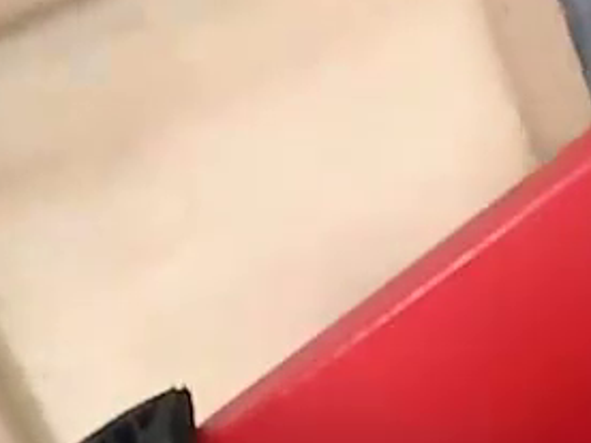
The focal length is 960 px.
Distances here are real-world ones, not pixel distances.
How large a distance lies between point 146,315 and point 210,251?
17 millimetres

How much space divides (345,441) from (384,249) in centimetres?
6.7

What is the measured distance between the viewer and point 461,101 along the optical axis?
0.171m

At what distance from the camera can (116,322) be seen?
0.573ft

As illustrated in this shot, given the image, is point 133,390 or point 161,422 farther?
point 133,390

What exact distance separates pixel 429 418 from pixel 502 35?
0.266 feet

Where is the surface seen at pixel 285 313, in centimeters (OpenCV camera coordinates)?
(-0.2, 1.7, 17.7)

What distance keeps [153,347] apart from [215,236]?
24mm

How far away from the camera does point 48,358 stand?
17.4 cm

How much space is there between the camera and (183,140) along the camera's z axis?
0.558 ft

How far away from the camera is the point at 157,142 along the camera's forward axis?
0.557 ft

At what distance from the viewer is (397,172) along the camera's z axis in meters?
0.173

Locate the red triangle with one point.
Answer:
(476, 339)

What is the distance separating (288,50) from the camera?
16.8 centimetres

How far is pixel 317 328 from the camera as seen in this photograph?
0.178 m

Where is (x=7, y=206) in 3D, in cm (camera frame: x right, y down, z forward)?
(-5.0, -0.3, 16.9)

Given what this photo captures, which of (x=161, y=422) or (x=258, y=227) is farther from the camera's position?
(x=258, y=227)

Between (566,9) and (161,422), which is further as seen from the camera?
(566,9)
